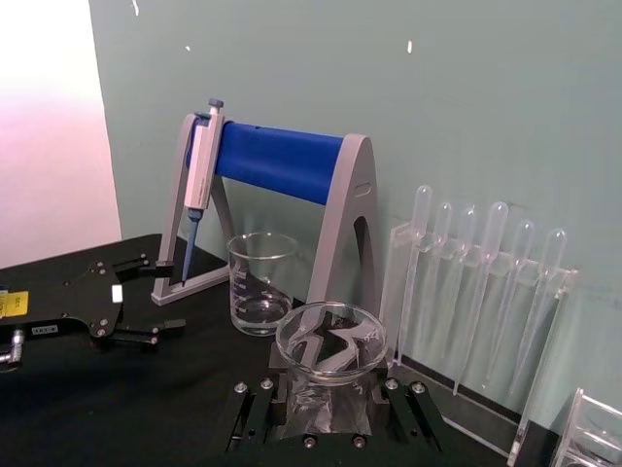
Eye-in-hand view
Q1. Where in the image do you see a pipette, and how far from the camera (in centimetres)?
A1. (200, 164), 47.8 cm

